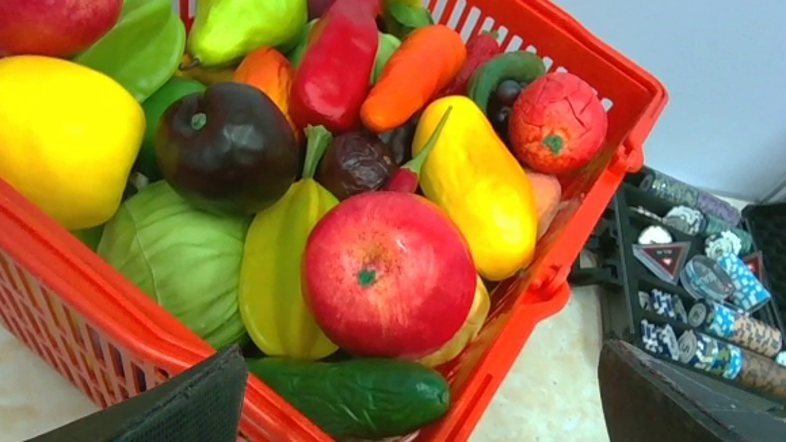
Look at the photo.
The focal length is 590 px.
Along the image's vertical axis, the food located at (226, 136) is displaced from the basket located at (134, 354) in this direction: up.
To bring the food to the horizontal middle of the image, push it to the right.
